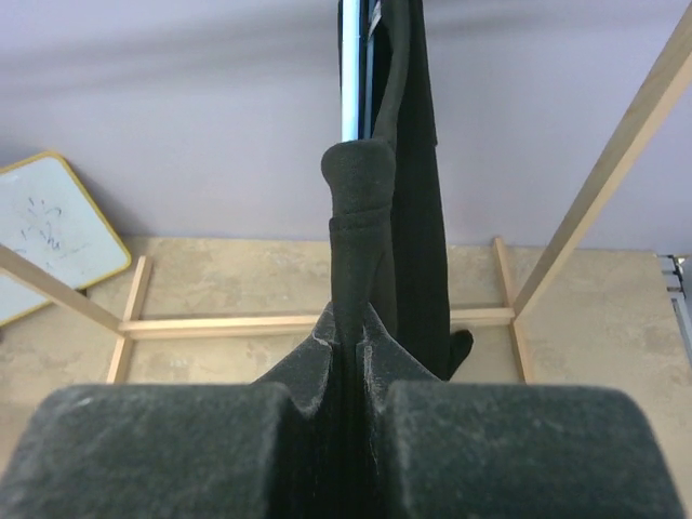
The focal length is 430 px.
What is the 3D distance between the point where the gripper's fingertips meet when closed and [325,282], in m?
0.547

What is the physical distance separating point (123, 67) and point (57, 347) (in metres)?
0.460

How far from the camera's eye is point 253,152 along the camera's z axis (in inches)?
22.86

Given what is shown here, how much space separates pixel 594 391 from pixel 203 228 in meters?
0.770

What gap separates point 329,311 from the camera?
13.1cm

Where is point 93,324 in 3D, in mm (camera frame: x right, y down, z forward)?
(-427, 98, 691)

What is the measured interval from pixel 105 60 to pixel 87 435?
1.892ft

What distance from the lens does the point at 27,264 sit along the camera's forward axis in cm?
47.1

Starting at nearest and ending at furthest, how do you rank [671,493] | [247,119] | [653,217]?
1. [671,493]
2. [247,119]
3. [653,217]

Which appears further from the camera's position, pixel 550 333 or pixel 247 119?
pixel 550 333

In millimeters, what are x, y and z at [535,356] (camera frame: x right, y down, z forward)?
(261, 130, 603)

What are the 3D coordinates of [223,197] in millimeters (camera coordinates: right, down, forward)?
(-205, -107, 667)

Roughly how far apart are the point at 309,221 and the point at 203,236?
8.32 inches

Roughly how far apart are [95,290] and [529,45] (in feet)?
2.426

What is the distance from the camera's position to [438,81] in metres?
0.463

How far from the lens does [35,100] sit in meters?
0.538

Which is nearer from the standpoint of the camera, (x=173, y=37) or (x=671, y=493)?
(x=671, y=493)

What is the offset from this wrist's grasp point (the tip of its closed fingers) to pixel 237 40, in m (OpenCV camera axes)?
(-0.122, -0.254, 0.296)

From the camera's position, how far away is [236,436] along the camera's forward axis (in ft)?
0.105

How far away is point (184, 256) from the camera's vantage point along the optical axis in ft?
2.448

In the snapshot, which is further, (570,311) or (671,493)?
(570,311)

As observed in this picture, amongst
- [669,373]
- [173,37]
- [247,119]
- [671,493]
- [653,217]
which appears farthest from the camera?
[653,217]

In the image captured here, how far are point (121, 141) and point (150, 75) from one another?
13.6 cm

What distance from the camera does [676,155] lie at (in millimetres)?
514

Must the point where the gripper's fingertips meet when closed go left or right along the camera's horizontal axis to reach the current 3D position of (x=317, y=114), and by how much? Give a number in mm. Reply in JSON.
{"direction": "left", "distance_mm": 43}

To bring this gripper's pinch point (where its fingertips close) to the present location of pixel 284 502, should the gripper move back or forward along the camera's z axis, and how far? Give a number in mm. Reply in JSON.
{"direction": "back", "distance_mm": 109}

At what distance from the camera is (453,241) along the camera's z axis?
2.310 feet
